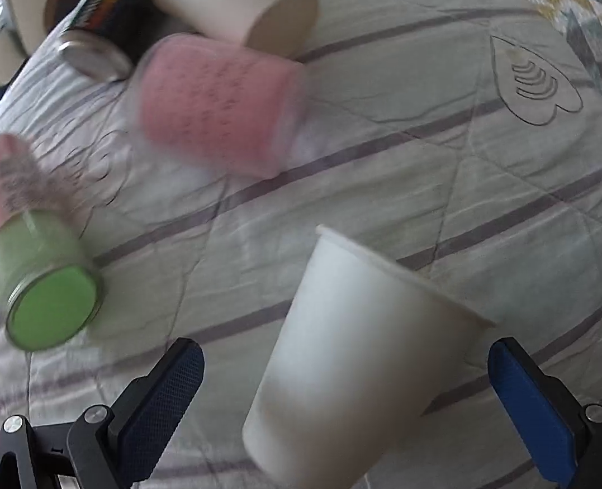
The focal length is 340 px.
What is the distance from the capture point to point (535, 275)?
0.449 ft

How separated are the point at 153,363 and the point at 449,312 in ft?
0.48

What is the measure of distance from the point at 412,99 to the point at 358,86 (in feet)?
0.10

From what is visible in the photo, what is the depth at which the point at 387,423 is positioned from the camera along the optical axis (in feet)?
0.30

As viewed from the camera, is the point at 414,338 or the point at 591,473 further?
the point at 414,338

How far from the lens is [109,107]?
0.19m

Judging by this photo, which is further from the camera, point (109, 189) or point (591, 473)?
point (109, 189)

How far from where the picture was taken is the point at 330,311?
3.66 inches

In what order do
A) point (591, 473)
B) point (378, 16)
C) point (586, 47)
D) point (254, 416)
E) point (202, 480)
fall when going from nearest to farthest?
point (591, 473), point (254, 416), point (202, 480), point (378, 16), point (586, 47)

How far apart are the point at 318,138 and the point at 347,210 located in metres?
0.04

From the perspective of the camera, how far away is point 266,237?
0.529 ft

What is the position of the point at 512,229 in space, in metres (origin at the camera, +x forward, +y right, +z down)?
(0.142, 0.100, -0.007)

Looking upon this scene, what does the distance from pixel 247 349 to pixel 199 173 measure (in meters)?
0.09

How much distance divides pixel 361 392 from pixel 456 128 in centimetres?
13.5

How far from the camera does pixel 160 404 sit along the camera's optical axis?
0.278 feet

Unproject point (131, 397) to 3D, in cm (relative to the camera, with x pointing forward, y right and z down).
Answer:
(7.8, -4.7, 4.0)

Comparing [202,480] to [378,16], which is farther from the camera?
[378,16]

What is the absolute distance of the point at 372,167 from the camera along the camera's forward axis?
15.8cm

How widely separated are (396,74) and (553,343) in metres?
0.16

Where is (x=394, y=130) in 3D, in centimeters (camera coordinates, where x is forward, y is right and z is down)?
(15.9, 4.5, -5.7)

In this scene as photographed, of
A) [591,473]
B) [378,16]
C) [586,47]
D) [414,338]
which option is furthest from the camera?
[586,47]

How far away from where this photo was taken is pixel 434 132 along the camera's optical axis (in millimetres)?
156

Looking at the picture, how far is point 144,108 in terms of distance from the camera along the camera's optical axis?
0.13 metres
